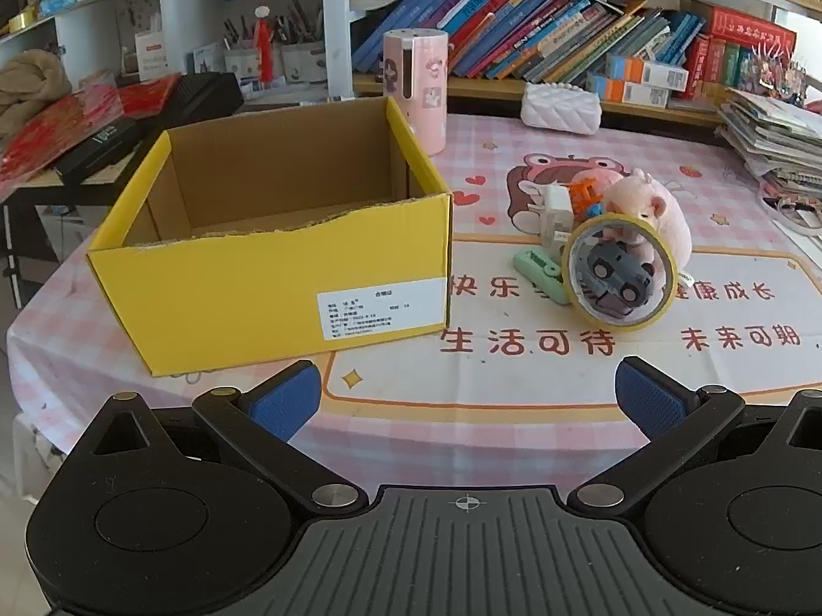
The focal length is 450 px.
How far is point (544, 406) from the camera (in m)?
0.29
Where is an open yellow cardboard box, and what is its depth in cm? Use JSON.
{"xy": [268, 297], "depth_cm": 27.4}
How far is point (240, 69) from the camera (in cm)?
84.7
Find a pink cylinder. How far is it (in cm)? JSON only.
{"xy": [417, 91], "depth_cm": 53.1}
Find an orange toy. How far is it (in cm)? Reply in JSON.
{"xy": [584, 194], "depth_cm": 44.6}
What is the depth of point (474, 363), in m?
0.32
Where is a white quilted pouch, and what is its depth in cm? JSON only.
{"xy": [559, 109], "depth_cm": 66.2}
